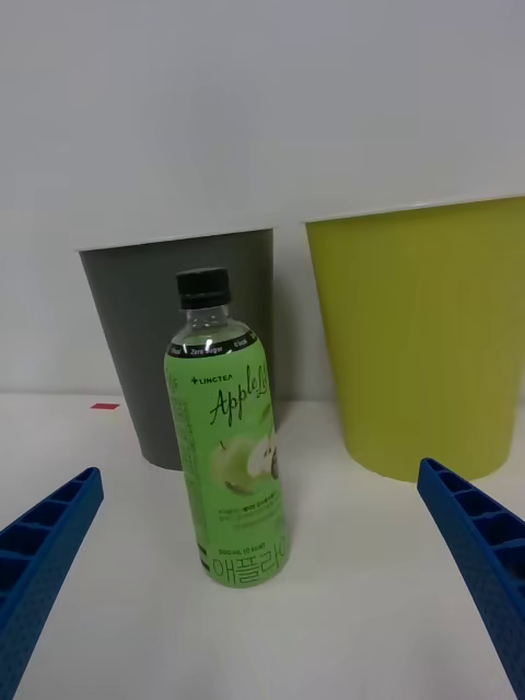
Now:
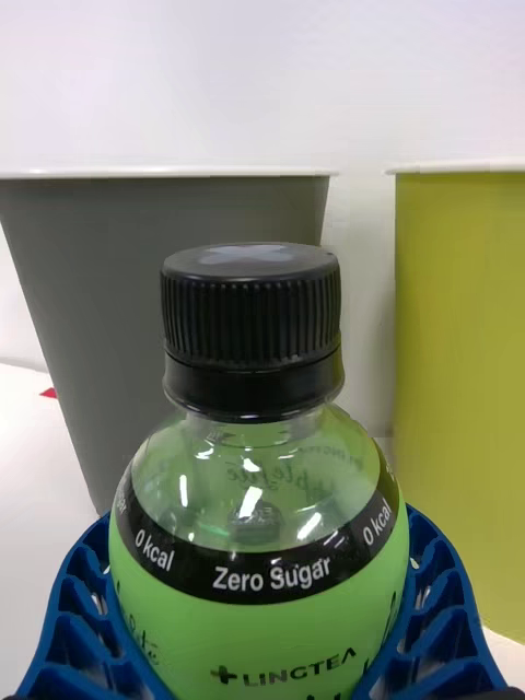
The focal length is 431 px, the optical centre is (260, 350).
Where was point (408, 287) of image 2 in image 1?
[320, 284]
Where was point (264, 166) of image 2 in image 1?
[239, 227]
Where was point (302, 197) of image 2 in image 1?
[256, 242]
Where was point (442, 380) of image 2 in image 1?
[343, 331]
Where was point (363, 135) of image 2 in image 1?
[298, 202]
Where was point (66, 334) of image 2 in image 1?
[131, 333]
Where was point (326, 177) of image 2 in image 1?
[270, 229]
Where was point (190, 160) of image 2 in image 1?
[192, 228]
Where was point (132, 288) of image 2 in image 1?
[169, 299]
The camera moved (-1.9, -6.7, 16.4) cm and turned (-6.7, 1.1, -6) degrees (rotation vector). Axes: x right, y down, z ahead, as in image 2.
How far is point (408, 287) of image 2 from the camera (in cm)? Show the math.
In image 1: (320, 284)
Lens distortion: small
Without the rotation = (320, 284) rotated by (6.7, -1.1, 6) degrees = (322, 238)
Disparity in x = 322 − 408 = -86 px
Pixels from centre = 322 − 260 = 62 px
Depth = (focal length × move right − pixels from centre × move ahead) ÷ disparity = (431 × (-1.9) − 62 × 16.4) ÷ (-86) = (-818.9 − 1016.8) ÷ (-86) = -1835.7 ÷ (-86) = 21.3 cm
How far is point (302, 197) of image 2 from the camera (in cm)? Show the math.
In image 1: (256, 242)
Lens distortion: small
Without the rotation = (256, 242) rotated by (6.7, -1.1, 6) degrees = (262, 186)
Disparity in x = 262 − 302 = -40 px
Pixels from centre = 262 − 260 = 2 px
Depth = (focal length × move right − pixels from centre × move ahead) ÷ disparity = (431 × (-1.9) − 2 × 16.4) ÷ (-40) = (-818.9 − 32.8) ÷ (-40) = -851.7 ÷ (-40) = 21.3 cm
